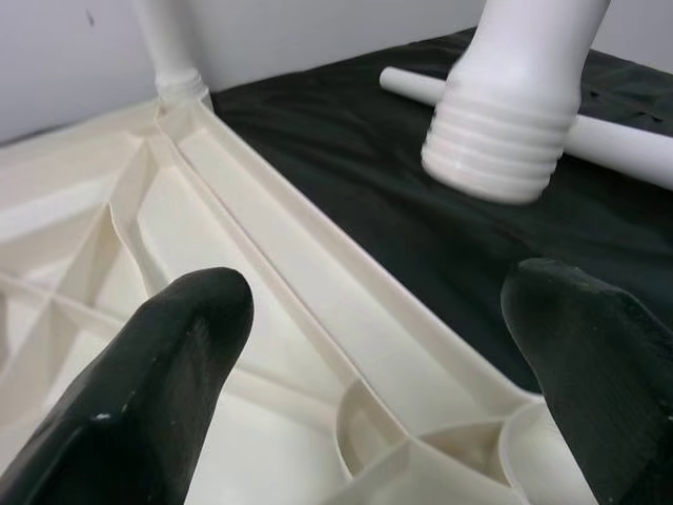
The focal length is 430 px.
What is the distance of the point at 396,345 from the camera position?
23.4 cm

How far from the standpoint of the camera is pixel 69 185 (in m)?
0.376

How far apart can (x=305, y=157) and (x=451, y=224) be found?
0.520ft

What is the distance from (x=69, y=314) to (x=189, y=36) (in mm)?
352

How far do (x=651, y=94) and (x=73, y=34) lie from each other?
0.616 metres

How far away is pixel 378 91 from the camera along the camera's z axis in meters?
0.508

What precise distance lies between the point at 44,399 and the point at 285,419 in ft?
0.443

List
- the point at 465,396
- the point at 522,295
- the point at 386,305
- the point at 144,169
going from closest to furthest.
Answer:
the point at 522,295 → the point at 465,396 → the point at 386,305 → the point at 144,169

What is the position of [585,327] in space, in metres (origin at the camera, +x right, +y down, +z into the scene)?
(0.042, 0.013, 0.073)

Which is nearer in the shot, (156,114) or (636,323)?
(636,323)

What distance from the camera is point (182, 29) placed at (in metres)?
0.469

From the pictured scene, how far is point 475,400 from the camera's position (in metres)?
0.197

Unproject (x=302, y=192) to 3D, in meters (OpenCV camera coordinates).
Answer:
(-0.031, -0.049, 0.357)

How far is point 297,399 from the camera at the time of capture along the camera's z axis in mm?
213

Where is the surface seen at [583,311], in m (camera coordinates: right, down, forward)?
(0.042, 0.011, 0.074)

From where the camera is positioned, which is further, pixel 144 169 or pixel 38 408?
pixel 144 169

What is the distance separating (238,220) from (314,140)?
0.477 ft

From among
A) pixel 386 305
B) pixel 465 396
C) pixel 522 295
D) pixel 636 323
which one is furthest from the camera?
pixel 386 305

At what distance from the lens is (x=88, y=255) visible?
30.0 cm

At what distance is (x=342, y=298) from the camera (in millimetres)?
262

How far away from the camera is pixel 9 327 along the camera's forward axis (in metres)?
0.266

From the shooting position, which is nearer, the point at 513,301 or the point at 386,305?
the point at 513,301

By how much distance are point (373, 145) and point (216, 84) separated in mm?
241
